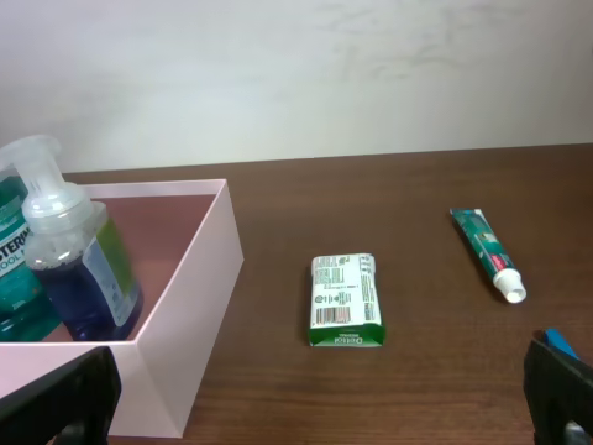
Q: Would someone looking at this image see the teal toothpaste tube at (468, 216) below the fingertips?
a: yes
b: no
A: b
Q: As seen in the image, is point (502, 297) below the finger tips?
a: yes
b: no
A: b
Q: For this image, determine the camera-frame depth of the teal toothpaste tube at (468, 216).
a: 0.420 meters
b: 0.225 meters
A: a
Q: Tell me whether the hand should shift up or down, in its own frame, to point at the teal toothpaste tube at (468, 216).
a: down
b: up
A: a
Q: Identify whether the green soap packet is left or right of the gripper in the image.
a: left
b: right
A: b
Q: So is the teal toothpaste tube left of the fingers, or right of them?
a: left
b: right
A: b
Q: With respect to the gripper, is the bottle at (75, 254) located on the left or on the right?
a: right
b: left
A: b
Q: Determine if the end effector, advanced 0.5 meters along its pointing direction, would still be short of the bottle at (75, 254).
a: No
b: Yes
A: a
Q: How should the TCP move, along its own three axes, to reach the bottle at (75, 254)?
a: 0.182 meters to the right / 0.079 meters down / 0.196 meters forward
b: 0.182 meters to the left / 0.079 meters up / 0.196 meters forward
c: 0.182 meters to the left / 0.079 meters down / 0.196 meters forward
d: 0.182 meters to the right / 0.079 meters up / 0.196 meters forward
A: c
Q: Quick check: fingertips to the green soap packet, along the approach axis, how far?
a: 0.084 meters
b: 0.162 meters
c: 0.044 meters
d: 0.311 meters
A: b
